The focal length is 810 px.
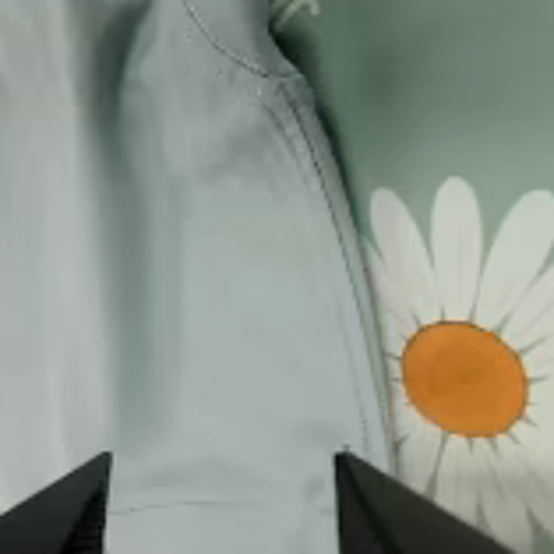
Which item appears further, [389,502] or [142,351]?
[142,351]

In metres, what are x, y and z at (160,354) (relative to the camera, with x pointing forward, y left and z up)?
(0.315, 0.046, -0.031)

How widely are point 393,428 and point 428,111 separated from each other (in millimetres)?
107

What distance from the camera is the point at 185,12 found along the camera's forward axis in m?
0.25

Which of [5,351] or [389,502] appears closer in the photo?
[389,502]

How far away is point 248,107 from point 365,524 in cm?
13.6

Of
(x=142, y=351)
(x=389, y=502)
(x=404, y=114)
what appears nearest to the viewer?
(x=389, y=502)

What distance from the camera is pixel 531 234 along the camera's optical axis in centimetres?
22.5

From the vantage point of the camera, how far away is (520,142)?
21.7 cm

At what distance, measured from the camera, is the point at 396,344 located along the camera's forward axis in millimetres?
261

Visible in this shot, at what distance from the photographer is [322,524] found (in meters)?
0.30

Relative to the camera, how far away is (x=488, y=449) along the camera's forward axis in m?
0.26

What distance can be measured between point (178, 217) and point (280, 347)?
5.8 cm

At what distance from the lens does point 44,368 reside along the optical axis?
14.07 inches

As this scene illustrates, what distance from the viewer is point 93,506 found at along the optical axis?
167 mm

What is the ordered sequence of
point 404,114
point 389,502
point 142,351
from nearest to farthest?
point 389,502, point 404,114, point 142,351

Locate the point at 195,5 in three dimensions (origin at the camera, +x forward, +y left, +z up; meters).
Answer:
(0.248, 0.025, 0.082)

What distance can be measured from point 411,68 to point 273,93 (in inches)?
1.69

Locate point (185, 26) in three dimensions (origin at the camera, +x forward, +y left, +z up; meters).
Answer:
(0.253, 0.028, 0.077)

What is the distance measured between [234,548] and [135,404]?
7.5 cm

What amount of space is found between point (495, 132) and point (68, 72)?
0.15 meters

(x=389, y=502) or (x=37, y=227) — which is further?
(x=37, y=227)

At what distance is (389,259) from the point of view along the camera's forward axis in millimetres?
251
